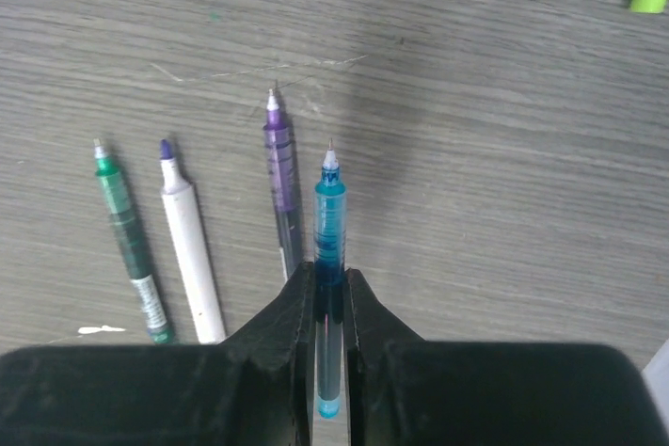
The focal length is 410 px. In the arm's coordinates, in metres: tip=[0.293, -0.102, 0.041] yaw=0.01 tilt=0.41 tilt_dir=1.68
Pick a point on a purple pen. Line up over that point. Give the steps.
Purple pen: pixel (286, 199)
Where the gripper would land: (334, 236)
Offset right in the picture ~ -0.018 m
Offset up in the picture ~ 0.021 m
Picture right, in the arm's axes = (cos(yaw), sin(yaw)) = (cos(0.01), sin(0.01)) = (1.000, 0.010)
Picture up, in the arm's axes = (-sin(yaw), cos(yaw)) = (-0.010, 1.000)
Move = offset right * picture right + offset up * picture up = -0.018 * (1.000, 0.010) + 0.021 * (-0.010, 1.000) = (-0.018, 0.021) m
Target = tip + move = (0.293, -0.102) + (-0.018, 0.021) = (0.275, -0.081) m
Length of the move = sqrt((-0.018)**2 + 0.021**2) = 0.028 m
Lined up to begin with (within 0.02 m)? 0.028 >= 0.02, so no
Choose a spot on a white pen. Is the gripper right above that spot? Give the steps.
White pen: pixel (178, 195)
Where the gripper would land: (334, 236)
Offset right in the picture ~ -0.062 m
Offset up in the picture ~ 0.023 m
Picture right, in the arm's axes = (cos(yaw), sin(yaw)) = (cos(0.01), sin(0.01)) = (1.000, 0.010)
Picture up, in the arm's axes = (-sin(yaw), cos(yaw)) = (-0.010, 1.000)
Move = offset right * picture right + offset up * picture up = -0.062 * (1.000, 0.010) + 0.023 * (-0.010, 1.000) = (-0.062, 0.022) m
Target = tip + move = (0.293, -0.102) + (-0.062, 0.022) = (0.231, -0.080) m
Length of the move = sqrt((-0.062)**2 + 0.022**2) = 0.066 m
Lined up (within 0.02 m)? 0.066 >= 0.02, so no
